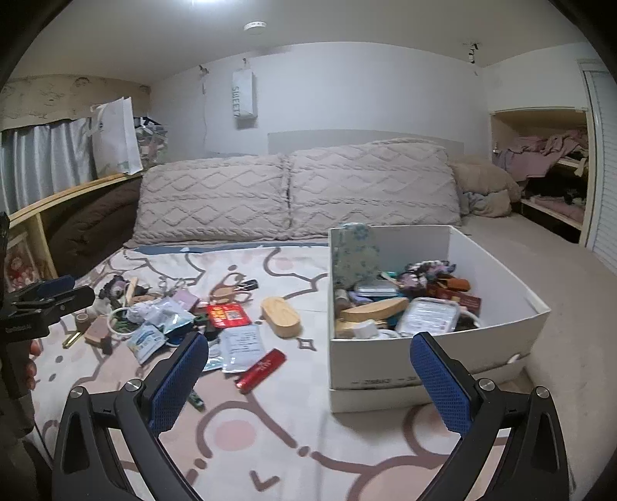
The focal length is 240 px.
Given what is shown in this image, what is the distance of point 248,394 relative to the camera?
0.843 ft

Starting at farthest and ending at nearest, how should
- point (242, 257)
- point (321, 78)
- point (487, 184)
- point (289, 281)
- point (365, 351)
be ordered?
point (321, 78), point (487, 184), point (242, 257), point (289, 281), point (365, 351)

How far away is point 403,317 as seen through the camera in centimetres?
29.9

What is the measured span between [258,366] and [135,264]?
577 millimetres

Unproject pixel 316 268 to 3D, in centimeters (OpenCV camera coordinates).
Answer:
(1.2, 0.7, 54.8)

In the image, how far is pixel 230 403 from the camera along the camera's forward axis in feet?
0.796

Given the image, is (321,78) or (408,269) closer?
(408,269)

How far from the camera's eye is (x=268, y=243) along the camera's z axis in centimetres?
72.4

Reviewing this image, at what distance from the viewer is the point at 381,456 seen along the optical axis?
0.168m

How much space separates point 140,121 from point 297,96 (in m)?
1.046

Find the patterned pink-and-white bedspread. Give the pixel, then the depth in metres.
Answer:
(270, 435), 0.202 metres

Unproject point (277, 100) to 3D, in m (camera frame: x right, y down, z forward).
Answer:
(-0.189, -0.924, 1.091)

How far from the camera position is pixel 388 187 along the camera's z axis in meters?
0.808

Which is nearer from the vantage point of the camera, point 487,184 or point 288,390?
point 288,390

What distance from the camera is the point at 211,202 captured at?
811mm

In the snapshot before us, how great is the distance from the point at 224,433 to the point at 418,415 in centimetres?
21.6

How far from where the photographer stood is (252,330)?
35.7 centimetres

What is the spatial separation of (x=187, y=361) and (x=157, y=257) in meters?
0.689
